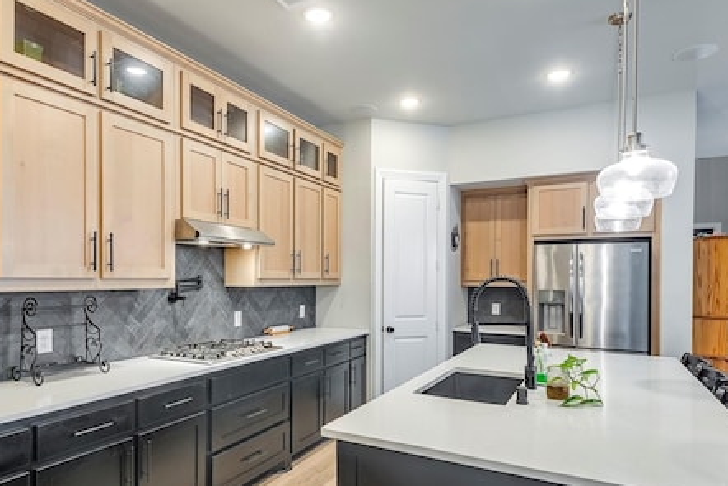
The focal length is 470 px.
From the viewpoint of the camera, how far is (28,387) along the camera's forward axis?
2000 mm

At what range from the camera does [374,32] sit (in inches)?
120

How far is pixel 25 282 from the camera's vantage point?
1985 millimetres

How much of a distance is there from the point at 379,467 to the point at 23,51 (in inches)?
89.2

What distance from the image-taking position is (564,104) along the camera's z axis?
4.36m

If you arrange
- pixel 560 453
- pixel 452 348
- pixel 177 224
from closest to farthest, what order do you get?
pixel 560 453 → pixel 177 224 → pixel 452 348

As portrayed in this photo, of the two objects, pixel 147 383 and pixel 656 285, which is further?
pixel 656 285

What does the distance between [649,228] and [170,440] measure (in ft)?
13.0

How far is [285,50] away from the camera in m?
3.27

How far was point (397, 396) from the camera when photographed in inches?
78.3

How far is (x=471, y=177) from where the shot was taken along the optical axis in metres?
4.82

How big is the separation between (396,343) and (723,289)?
3.97 meters

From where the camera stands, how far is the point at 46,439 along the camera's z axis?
1753mm

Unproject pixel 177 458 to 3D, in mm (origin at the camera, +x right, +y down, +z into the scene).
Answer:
(-974, 1125, 2326)

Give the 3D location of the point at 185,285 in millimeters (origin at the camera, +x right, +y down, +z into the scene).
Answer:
(-1225, 301, 3154)

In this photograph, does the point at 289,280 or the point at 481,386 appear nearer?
the point at 481,386

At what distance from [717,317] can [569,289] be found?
247cm

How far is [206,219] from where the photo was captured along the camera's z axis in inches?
119

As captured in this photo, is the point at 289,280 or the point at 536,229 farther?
the point at 536,229

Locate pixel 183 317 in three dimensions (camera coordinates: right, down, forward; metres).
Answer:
(-1.26, 0.52, 3.19)

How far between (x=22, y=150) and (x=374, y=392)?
3346 millimetres

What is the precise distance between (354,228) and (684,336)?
294 centimetres

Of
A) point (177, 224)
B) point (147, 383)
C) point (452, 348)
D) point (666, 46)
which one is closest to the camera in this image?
point (147, 383)
